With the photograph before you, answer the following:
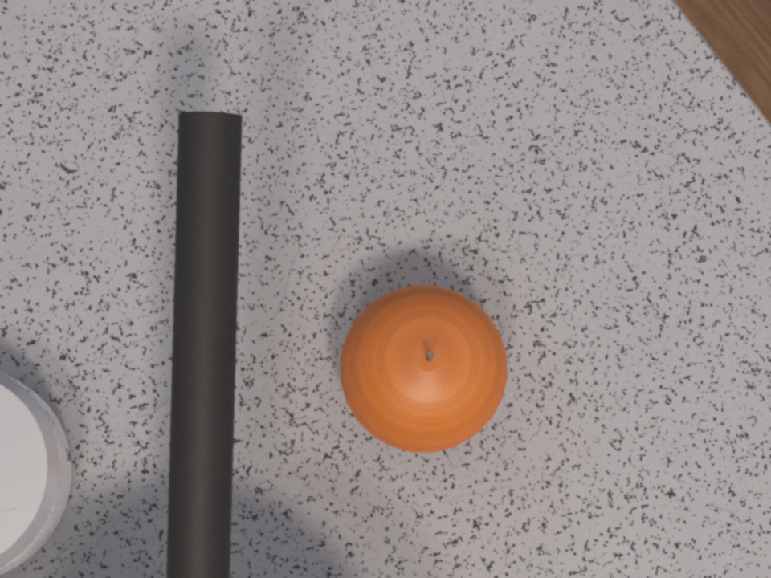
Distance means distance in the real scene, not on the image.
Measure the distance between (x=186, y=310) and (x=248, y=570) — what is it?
143mm

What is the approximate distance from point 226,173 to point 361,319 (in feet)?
0.321

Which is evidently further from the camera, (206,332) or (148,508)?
(148,508)

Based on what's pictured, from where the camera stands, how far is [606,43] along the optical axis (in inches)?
24.53

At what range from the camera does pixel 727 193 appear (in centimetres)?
61.3

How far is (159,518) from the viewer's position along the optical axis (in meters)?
0.579

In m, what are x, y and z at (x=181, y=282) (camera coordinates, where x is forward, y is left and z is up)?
(0.484, 0.069, 0.002)

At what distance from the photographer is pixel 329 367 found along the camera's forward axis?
593mm

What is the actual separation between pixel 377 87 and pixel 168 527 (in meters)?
0.222

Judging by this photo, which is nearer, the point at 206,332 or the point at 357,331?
the point at 206,332

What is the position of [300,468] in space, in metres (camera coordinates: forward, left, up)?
(0.585, 0.035, -0.074)

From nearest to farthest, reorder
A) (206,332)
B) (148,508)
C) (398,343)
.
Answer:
(206,332)
(398,343)
(148,508)

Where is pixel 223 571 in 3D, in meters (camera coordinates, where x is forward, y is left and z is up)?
(0.487, 0.055, -0.096)

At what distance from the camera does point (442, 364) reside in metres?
0.533

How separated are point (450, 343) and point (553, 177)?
0.368 feet

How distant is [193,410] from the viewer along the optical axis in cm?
48.1

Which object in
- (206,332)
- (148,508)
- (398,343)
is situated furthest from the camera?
(148,508)

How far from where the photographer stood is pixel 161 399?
23.13 inches

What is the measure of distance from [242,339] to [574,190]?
15.5 cm

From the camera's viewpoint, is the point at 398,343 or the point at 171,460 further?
the point at 398,343

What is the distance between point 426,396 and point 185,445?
0.098 m

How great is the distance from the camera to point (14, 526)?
1.777ft

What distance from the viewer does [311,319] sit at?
596 millimetres
